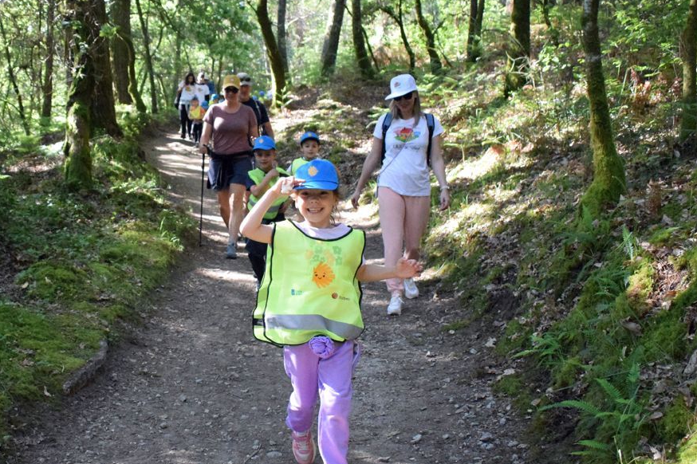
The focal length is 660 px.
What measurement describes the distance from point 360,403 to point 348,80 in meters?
18.1

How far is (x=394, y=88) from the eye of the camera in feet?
22.4

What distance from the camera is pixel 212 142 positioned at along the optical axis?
9.22 metres

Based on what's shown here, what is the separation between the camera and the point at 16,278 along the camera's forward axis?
22.2ft

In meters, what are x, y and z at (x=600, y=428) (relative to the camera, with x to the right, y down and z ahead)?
(1.50, 1.17, 4.10)

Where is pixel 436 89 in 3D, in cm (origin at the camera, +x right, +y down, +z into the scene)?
(217, -353, 1647)

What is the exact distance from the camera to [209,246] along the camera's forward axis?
11.0 metres

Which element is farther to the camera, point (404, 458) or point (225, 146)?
point (225, 146)

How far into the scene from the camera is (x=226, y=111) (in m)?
9.11

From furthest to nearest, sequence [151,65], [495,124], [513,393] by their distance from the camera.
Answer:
[151,65], [495,124], [513,393]

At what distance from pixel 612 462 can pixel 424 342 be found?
3.01 metres

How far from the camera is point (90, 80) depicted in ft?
35.1

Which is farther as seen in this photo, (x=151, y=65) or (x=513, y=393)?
(x=151, y=65)

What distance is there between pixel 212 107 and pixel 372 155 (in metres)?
3.09

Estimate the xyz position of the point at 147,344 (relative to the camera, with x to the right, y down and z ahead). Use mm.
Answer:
(-2070, 1165, 6727)

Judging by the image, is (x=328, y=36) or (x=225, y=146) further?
(x=328, y=36)

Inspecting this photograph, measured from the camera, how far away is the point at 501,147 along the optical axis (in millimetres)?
10720

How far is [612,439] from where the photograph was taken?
13.1 feet

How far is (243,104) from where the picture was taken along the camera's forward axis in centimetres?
968

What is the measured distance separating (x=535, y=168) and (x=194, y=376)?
18.5ft

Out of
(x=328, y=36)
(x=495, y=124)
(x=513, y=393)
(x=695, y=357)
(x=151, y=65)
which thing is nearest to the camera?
(x=695, y=357)

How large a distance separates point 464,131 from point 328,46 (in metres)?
13.9

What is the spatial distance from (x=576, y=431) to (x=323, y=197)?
2205 millimetres
